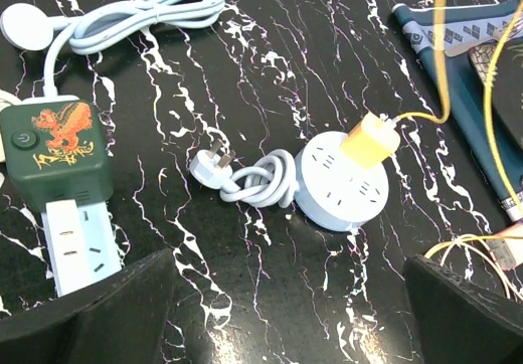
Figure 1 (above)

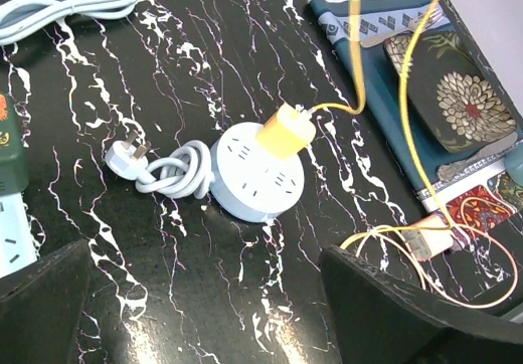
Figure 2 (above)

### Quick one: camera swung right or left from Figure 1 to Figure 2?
Right.

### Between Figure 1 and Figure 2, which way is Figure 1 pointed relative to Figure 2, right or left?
Left.

